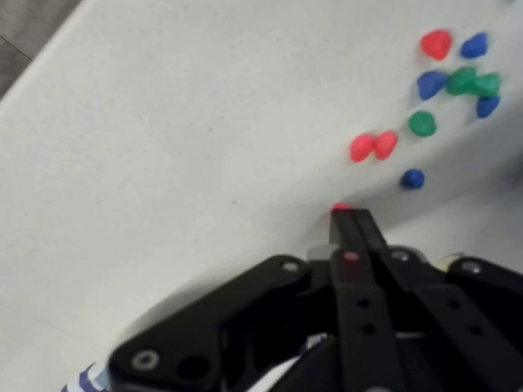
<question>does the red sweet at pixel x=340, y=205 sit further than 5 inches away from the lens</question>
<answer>yes</answer>
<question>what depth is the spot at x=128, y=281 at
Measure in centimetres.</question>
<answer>18.5 centimetres</answer>
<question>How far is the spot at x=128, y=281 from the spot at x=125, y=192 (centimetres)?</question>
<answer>4.8 centimetres</answer>
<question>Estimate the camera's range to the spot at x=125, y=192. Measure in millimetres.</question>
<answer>157 millimetres</answer>
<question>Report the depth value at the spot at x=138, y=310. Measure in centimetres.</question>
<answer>19.7 centimetres</answer>
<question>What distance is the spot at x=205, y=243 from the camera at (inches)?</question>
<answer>6.9 inches</answer>
